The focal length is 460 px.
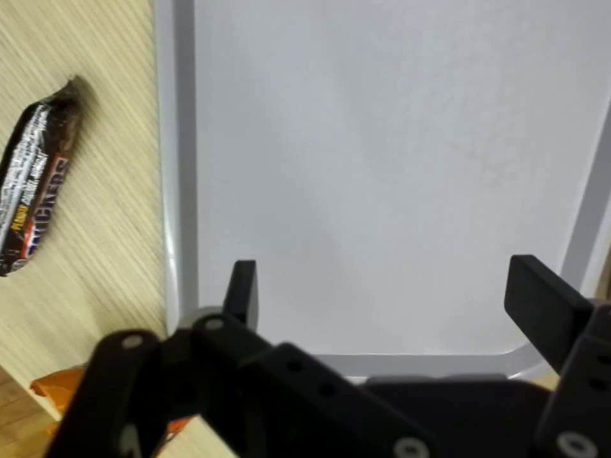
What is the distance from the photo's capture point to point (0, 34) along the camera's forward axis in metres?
0.261

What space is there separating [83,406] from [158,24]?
0.738 feet

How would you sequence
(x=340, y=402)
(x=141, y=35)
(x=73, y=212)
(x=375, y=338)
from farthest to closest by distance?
(x=375, y=338) → (x=73, y=212) → (x=141, y=35) → (x=340, y=402)

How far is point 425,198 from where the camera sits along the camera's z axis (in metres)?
0.320

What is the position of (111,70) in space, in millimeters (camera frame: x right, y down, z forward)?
(-116, -95, 274)

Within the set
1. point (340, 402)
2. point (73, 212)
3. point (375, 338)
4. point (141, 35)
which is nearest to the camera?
point (340, 402)

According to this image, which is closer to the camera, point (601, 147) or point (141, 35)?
point (141, 35)

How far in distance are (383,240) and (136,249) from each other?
17.2 centimetres

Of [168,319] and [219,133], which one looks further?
[168,319]

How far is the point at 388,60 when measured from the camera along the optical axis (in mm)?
283

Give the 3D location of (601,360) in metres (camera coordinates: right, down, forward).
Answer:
(0.058, 0.026, 0.092)

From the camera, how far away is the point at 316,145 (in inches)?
11.79

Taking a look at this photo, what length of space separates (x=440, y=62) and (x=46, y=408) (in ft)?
1.257

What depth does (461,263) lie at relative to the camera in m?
0.341

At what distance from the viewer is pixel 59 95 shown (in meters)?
0.260

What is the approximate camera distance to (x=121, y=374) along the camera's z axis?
94 mm

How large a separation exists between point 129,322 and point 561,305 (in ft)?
0.962

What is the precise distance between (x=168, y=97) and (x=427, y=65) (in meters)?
0.157

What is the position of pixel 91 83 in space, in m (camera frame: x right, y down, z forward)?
(-0.129, -0.088, 0.276)

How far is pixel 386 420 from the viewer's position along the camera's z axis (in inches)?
2.96

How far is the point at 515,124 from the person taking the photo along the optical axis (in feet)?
1.001

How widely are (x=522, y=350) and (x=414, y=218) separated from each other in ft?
0.491

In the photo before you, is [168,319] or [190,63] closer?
[190,63]
